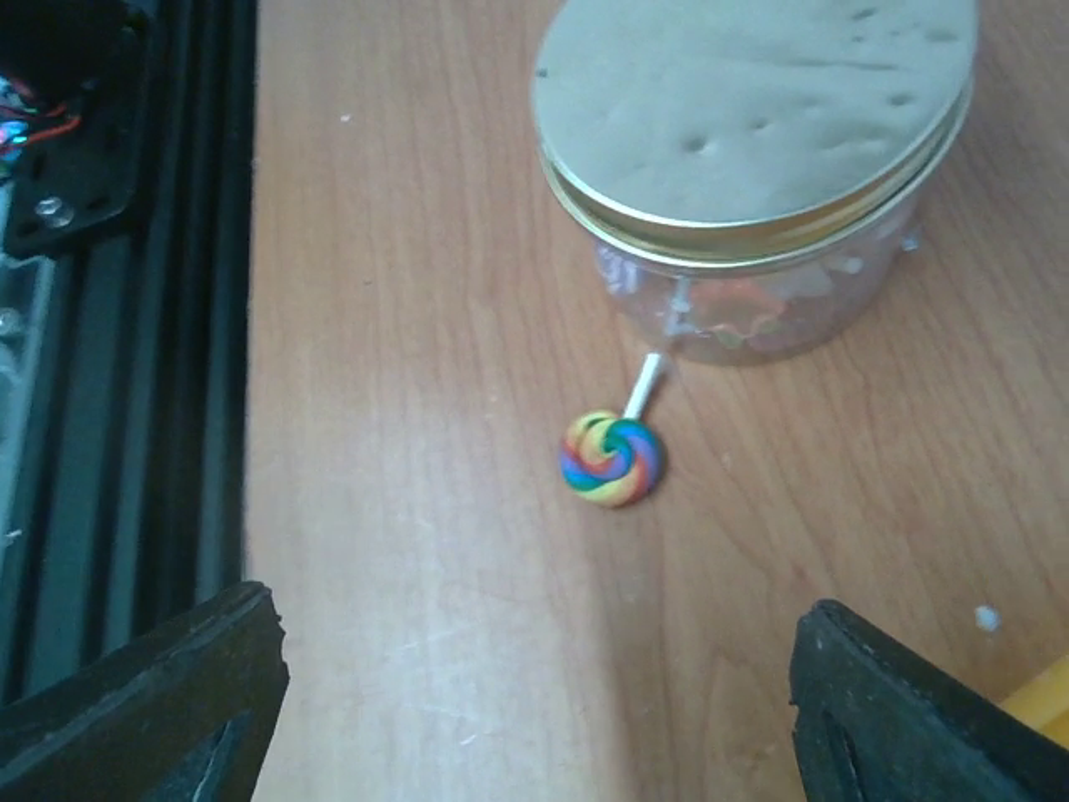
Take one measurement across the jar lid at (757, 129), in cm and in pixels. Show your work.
Actual size ≈ 7.5 cm
Opposite edges: (538, 129), (949, 129)
Apparent size = 949 - 538 = 411 px
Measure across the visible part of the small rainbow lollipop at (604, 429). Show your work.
Actual size ≈ 2.2 cm
Opposite edges: (569, 429), (650, 430)
Apparent size = √((650 - 569)² + (430 - 429)²) = 81 px
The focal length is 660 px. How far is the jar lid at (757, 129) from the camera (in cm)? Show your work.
Distance = focal length × actual size / apparent size = 660 × 7.5 / 411 = 12.0 cm
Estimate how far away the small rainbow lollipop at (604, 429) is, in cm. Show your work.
Distance = focal length × actual size / apparent size = 660 × 2.2 / 81 = 17.9 cm
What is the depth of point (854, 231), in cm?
11.9
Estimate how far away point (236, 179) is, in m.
0.260
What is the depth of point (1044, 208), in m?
0.165
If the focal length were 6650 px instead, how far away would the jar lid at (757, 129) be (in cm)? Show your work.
Distance = focal length × actual size / apparent size = 6650 × 7.5 / 411 = 121.4 cm
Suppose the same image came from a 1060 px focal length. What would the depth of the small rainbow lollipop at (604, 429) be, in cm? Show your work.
Distance = focal length × actual size / apparent size = 1060 × 2.2 / 81 = 28.8 cm
